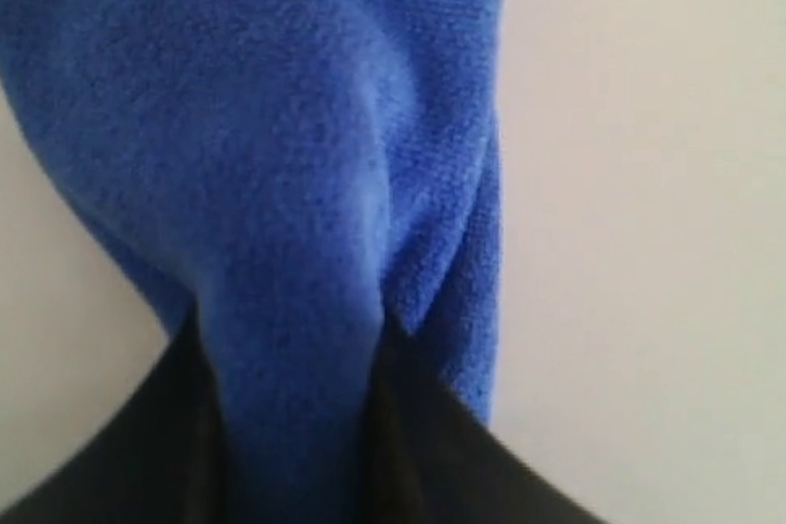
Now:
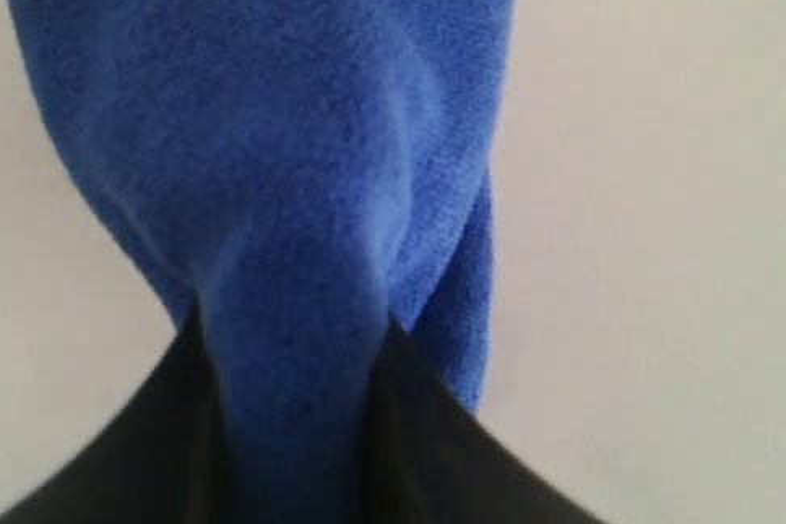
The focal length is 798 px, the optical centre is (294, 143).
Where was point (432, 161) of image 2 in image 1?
moved
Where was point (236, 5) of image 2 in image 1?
moved
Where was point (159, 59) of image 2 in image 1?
moved
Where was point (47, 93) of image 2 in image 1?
moved
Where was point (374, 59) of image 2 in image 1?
moved
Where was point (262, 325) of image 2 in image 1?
moved
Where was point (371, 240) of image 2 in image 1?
moved
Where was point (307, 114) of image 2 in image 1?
moved
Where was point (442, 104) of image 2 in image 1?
moved
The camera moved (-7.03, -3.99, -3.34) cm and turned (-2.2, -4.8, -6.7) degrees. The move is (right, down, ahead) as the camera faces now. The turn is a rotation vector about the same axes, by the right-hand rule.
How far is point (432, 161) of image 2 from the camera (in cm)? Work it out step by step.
Same point in image 1: it moved, so can't triangulate
Depth by eye: about 11.6 cm
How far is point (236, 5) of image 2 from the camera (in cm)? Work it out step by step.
Same point in image 1: it moved, so can't triangulate
Depth by eye: about 10.8 cm
